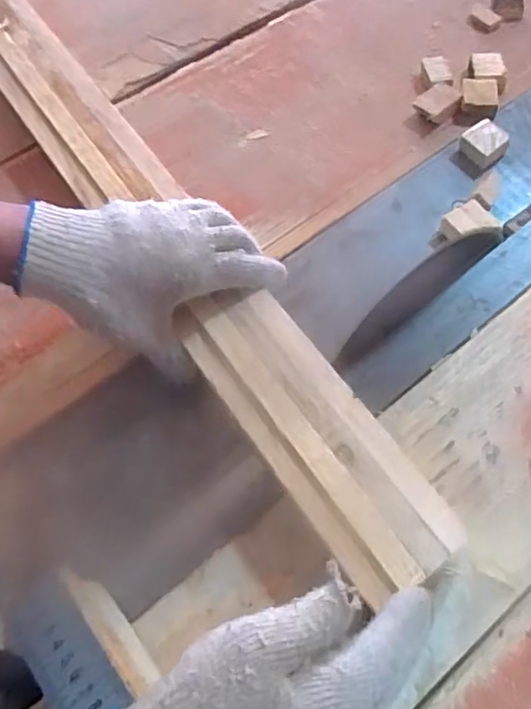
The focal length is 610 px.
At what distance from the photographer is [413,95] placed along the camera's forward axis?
1.883 ft

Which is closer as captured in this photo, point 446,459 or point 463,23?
point 446,459

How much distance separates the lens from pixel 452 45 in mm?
599

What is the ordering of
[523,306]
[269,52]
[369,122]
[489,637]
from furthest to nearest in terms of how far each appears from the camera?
[269,52] → [369,122] → [523,306] → [489,637]

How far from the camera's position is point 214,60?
2.074 feet

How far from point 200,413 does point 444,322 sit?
0.659 feet

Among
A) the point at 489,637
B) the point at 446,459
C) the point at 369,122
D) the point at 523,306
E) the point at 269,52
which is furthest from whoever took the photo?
the point at 269,52

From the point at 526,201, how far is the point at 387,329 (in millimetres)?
184

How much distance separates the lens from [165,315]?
43.1 cm

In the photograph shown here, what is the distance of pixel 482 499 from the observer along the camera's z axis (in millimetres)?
405

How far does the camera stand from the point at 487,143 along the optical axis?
51.1cm

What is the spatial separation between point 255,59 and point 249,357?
367mm

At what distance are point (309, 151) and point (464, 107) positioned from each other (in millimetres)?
153

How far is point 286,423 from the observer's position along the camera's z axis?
39.7 centimetres

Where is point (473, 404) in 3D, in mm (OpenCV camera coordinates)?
(154, 36, 436)

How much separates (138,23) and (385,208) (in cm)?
36.8

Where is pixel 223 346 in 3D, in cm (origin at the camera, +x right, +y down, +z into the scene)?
(-2.7, -0.6, 42.7)

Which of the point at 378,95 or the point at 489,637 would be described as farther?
the point at 378,95

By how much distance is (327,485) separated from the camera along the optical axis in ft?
1.25

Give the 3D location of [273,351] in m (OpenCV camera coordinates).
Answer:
(0.007, -0.003, 0.422)

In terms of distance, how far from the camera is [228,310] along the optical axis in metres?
0.44

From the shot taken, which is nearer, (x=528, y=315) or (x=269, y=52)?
(x=528, y=315)

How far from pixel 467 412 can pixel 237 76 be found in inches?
16.20
